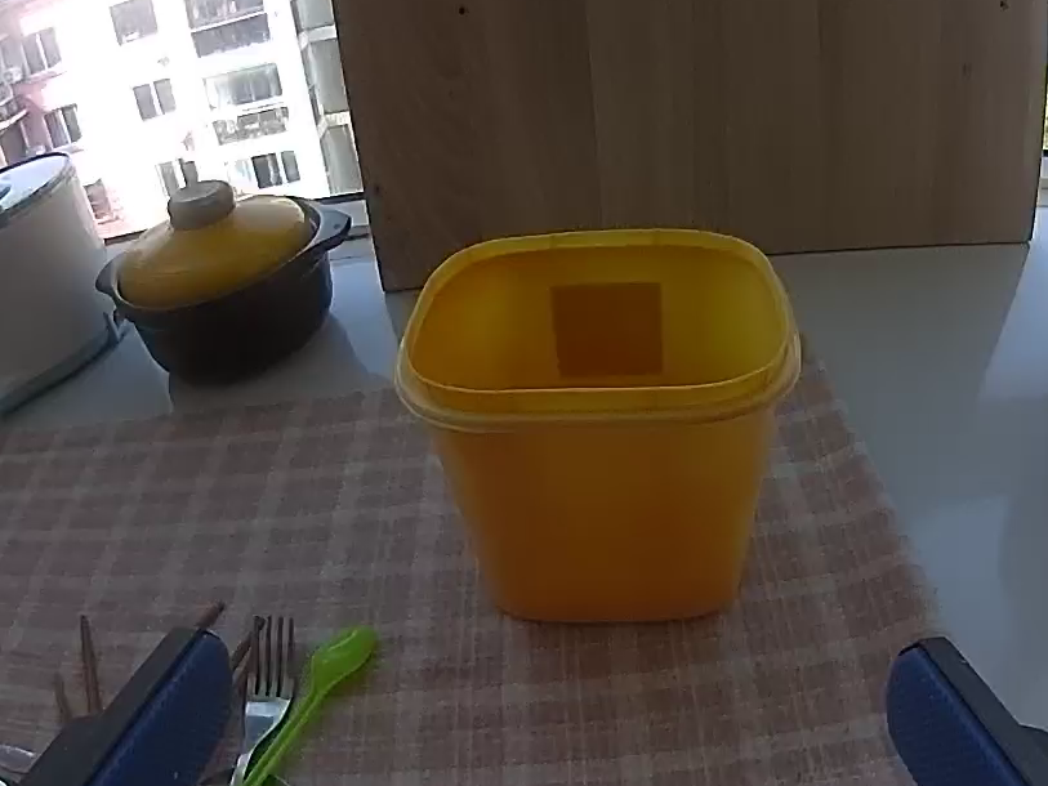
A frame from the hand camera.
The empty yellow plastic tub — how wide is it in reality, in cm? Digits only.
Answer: 11.7
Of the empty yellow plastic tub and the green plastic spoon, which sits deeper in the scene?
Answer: green plastic spoon
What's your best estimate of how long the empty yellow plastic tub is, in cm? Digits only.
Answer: 17.1
